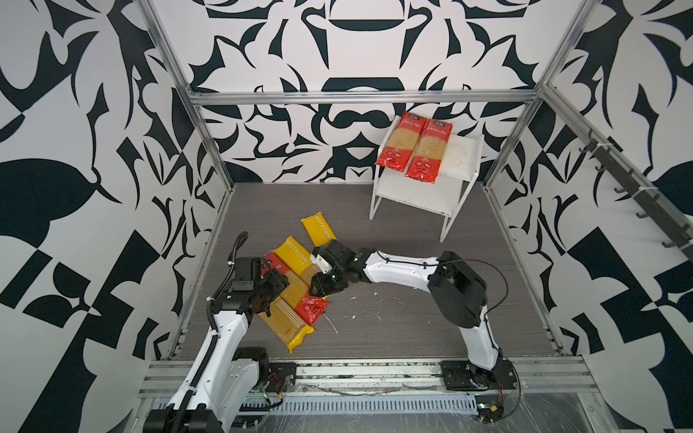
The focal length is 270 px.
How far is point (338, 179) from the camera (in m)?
1.280
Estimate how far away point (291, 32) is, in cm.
81.6
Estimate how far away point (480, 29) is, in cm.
81.2
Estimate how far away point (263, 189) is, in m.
1.285
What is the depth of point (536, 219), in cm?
98.1
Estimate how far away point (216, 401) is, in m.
0.445
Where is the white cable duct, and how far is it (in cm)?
(351, 405), 71.9 cm
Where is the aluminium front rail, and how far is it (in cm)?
(555, 375), 76.9 cm
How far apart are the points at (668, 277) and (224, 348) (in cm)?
91.4
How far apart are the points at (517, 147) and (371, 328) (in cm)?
90.1
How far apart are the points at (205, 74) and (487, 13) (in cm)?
88.7
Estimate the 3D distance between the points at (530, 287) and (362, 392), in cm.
69.8
